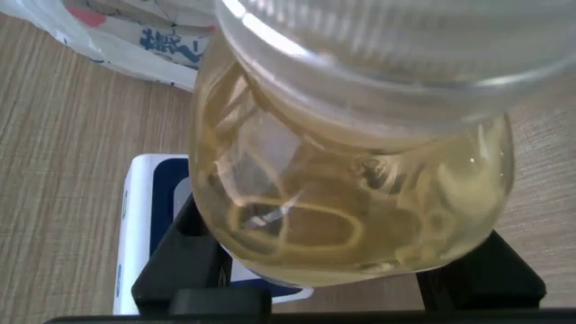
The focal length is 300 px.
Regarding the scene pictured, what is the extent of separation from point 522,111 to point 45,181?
0.417 m

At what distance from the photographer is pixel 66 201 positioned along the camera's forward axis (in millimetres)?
187

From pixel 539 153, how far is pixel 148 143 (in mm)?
358

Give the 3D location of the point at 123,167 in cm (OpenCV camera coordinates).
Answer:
(-11.8, 0.6, 21.1)

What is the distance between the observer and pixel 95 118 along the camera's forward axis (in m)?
0.214

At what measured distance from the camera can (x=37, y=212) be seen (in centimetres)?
17.9

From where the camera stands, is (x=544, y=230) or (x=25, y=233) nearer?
(x=25, y=233)

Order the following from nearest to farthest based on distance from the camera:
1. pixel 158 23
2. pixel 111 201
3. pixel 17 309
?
1. pixel 17 309
2. pixel 111 201
3. pixel 158 23

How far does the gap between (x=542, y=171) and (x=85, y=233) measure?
15.28 inches

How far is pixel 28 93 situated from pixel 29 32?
51 mm

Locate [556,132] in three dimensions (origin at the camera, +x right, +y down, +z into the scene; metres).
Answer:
(0.253, -0.025, 0.275)

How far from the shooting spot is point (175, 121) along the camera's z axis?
242 millimetres

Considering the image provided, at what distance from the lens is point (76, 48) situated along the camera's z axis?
222mm

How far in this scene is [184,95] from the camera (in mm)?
254

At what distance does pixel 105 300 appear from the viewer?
0.178 m

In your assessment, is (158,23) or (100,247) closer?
(100,247)

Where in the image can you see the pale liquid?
[351, 180]

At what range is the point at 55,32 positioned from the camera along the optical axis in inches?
8.61
